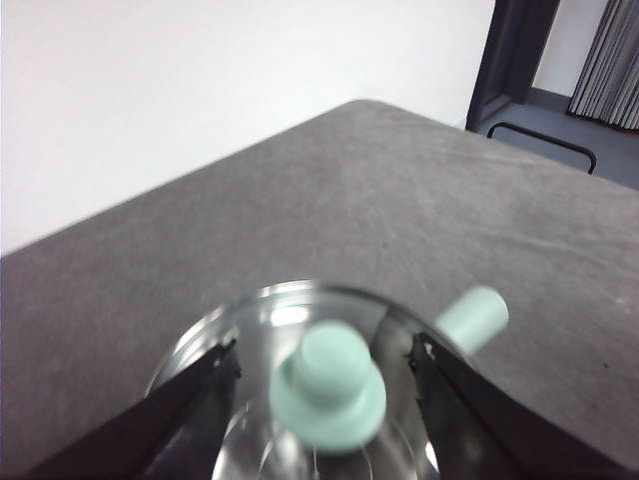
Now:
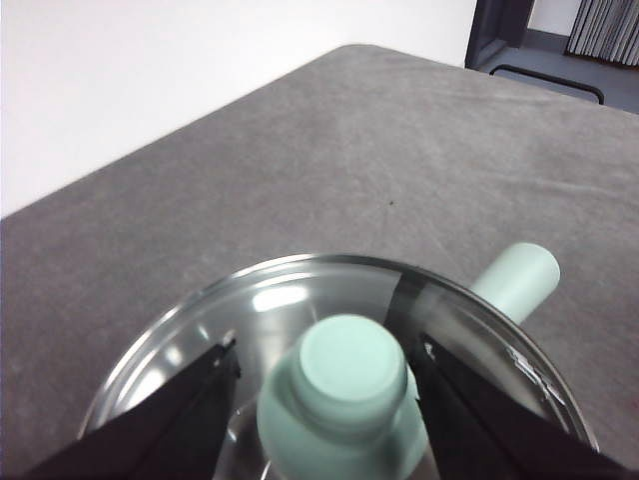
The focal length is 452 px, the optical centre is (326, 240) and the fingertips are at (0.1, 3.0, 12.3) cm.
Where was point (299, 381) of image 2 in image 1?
[300, 367]
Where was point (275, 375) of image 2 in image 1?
[282, 366]
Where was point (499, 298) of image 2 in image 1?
[456, 331]
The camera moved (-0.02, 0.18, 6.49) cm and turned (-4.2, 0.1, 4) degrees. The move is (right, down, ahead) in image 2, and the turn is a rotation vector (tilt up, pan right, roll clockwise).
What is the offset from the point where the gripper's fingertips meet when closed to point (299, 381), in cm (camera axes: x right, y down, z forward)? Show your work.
Match in image 1: (300, 367)
Lens distortion: small
With the camera's turn undone = (300, 367) rotated by (4.2, -0.1, -4) degrees = (307, 333)
Parallax in y = 333 - 381 = -48 px
Pixels from centre = 333 - 240 = 93 px
Depth = (focal length * move down - pixels from centre * move ahead) / parallax = (452 * 0.18 - 93 * 6.49) / (-48) = (81.36 - 603.57) / (-48) = -522.21 / (-48) = 10.9 cm
Right of the camera = (x - centre x) * depth / focal length = (299 - 326) * 10.9 / 452 = -0.7 cm
Down from the camera = (y - centre y) * depth / focal length = (381 - 240) * 10.9 / 452 = 3.4 cm
From the fingertips = (right, down, depth) - fingertips = (-0.7, 3.4, 10.9) - (0.1, 3.0, 12.3) = (-0.8, 0.4, -1.4) cm
Between the fingers? yes
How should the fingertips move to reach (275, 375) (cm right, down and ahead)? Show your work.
Match in image 1: (282, 366)
Lens distortion: small
With the camera's turn undone = (282, 366) rotated by (4.2, -0.1, -4) degrees = (290, 334)
Parallax in y = 334 - 375 = -41 px
Pixels from centre = 334 - 240 = 94 px
Depth = (focal length * move down - pixels from centre * move ahead) / parallax = (452 * 0.18 - 94 * 6.49) / (-41) = (81.36 - 610.06) / (-41) = -528.7 / (-41) = 12.9 cm
Right of the camera = (x - centre x) * depth / focal length = (275 - 326) * 12.9 / 452 = -1.5 cm
Down from the camera = (y - centre y) * depth / focal length = (375 - 240) * 12.9 / 452 = 3.9 cm
From the fingertips = (right, down, depth) - fingertips = (-1.5, 3.9, 12.9) - (0.1, 3.0, 12.3) = (-1.6, 0.9, 0.6) cm
Between the fingers? maybe
